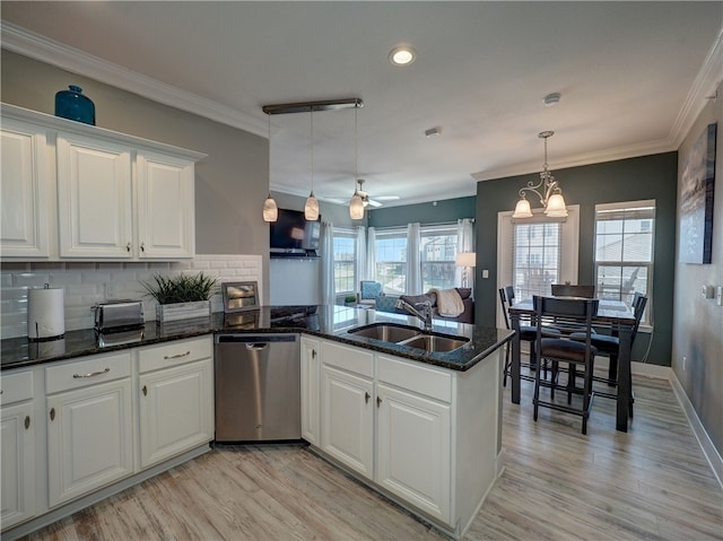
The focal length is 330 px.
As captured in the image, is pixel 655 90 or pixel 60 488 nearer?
pixel 60 488

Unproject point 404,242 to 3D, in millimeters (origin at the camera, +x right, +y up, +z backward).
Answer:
(1005, 652, -7508)

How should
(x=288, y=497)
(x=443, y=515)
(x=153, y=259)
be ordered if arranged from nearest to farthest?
(x=443, y=515), (x=288, y=497), (x=153, y=259)

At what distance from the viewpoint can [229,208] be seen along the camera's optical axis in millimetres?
3094

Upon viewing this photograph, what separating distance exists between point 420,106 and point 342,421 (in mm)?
2620

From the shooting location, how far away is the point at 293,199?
6.46m

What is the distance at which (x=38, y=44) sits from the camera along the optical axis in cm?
203

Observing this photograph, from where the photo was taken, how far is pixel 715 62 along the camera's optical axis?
2.17 m

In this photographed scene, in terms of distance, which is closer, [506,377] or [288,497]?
[288,497]

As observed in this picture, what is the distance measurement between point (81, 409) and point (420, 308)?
79.9 inches

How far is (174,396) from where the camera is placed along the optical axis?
7.02ft

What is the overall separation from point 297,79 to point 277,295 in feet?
14.4

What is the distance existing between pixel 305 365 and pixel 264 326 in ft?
1.34

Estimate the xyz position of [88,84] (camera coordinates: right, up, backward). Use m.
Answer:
(-1.92, 1.31, -2.29)

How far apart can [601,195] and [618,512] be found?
147 inches

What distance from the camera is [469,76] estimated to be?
238cm

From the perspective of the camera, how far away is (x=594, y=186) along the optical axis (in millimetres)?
4254

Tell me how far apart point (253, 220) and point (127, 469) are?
218cm

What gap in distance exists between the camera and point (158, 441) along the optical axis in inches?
82.0

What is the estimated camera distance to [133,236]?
226cm

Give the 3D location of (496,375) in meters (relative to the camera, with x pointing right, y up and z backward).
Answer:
(0.84, -0.65, -2.02)

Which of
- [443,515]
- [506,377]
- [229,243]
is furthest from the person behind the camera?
[506,377]
